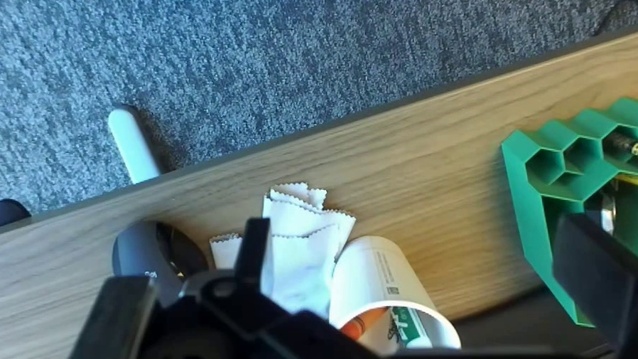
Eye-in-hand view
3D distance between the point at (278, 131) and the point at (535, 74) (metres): 0.834
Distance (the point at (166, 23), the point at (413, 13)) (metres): 0.507
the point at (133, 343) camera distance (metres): 0.096
